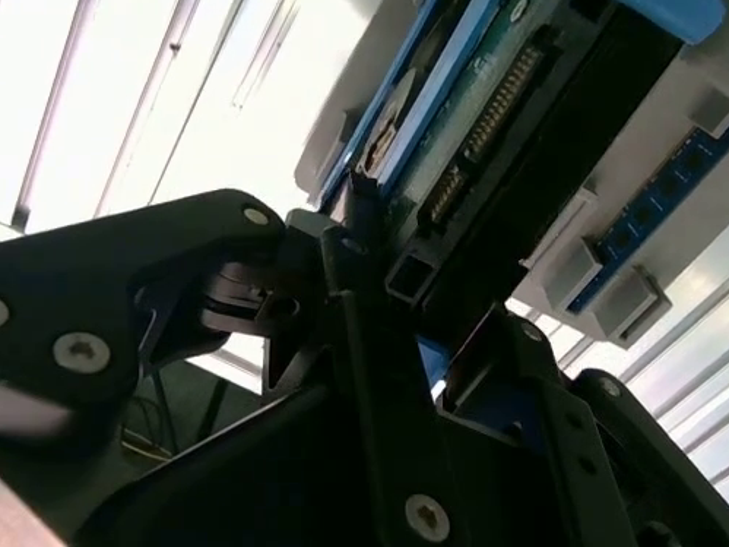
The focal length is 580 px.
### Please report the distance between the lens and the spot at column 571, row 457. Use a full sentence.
The spot at column 571, row 457 has a depth from the camera of 8.5 cm.

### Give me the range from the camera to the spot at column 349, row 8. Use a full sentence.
The scene depth at the spot at column 349, row 8 is 25.9 cm.

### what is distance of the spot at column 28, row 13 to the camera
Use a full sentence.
Measured from the camera, the spot at column 28, row 13 is 26.7 cm away.

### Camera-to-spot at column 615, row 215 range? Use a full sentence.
In this image, the depth of the spot at column 615, row 215 is roughly 29.5 cm.

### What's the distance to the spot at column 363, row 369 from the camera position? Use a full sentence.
The photo places the spot at column 363, row 369 at a depth of 8.2 cm.

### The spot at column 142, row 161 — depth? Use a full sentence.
The spot at column 142, row 161 lies at roughly 30.4 cm from the camera.

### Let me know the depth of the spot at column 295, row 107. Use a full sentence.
The distance from the camera to the spot at column 295, row 107 is 28.4 cm.

